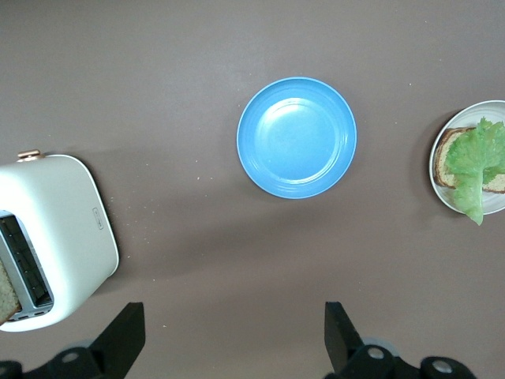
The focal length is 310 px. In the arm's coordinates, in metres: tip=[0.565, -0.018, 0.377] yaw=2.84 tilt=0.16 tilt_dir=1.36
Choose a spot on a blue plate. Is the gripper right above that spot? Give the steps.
Blue plate: at (297, 126)
Spot straight below the gripper: (245, 174)
Error right in the image ≈ 0.089 m
Error up in the image ≈ 0.081 m
Image right, in the arm's axes = (cos(yaw), sin(yaw)) = (cos(2.84), sin(2.84)) = (-0.955, 0.297)
Image up, in the arm's axes = (-sin(yaw), cos(yaw)) = (-0.297, -0.955)
Move = error right × image right + error up × image up = 0.089 × (-0.955, 0.297) + 0.081 × (-0.297, -0.955) = (-0.109, -0.051) m
New position = tip + move = (0.565, -0.018) + (-0.109, -0.051) = (0.456, -0.069) m
Length of the move = √((-0.109)² + (-0.051)²) = 0.120 m
Lined up (within 0.02 m)? 0.120 ≥ 0.02, so no
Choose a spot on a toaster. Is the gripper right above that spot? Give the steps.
Toaster: at (58, 249)
Spot straight below the gripper: (245, 174)
Error right in the image ≈ -0.246 m
Error up in the image ≈ -0.062 m
Image right, in the arm's axes = (cos(yaw), sin(yaw)) = (cos(2.84), sin(2.84)) = (-0.955, 0.297)
Image up, in the arm's axes = (-sin(yaw), cos(yaw)) = (-0.297, -0.955)
Move = error right × image right + error up × image up = -0.246 × (-0.955, 0.297) + (-0.062) × (-0.297, -0.955) = (0.253, -0.014) m
New position = tip + move = (0.565, -0.018) + (0.253, -0.014) = (0.818, -0.032) m
Length of the move = √(0.253² + (-0.014)²) = 0.253 m
Lined up (within 0.02 m)? 0.253 ≥ 0.02, so no
